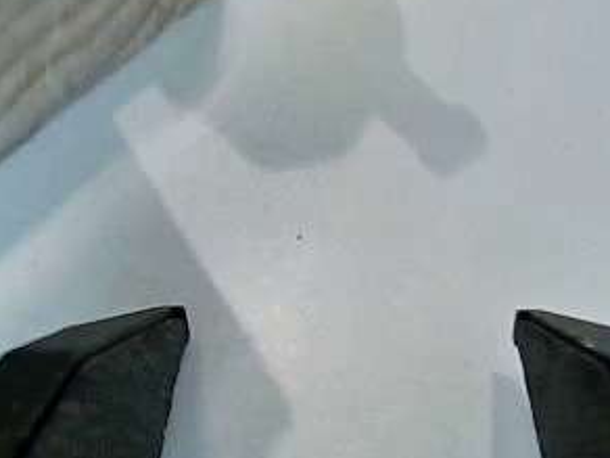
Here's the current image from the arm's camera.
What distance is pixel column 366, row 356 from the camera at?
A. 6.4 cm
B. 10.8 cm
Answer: B.
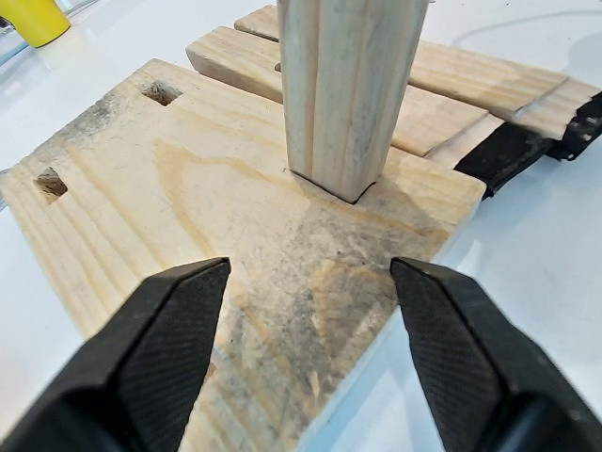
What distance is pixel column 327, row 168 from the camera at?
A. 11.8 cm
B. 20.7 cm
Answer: A.
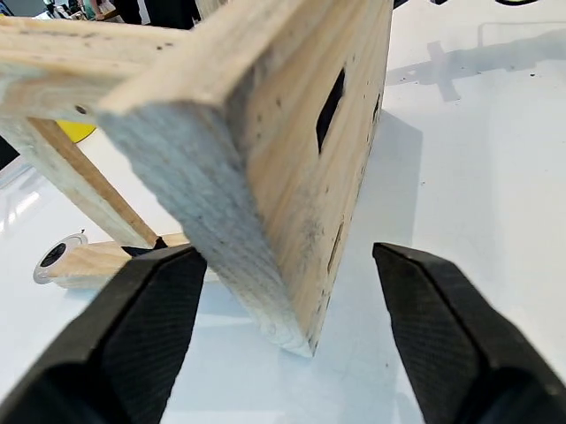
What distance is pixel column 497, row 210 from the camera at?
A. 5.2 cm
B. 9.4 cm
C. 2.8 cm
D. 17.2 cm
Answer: D.
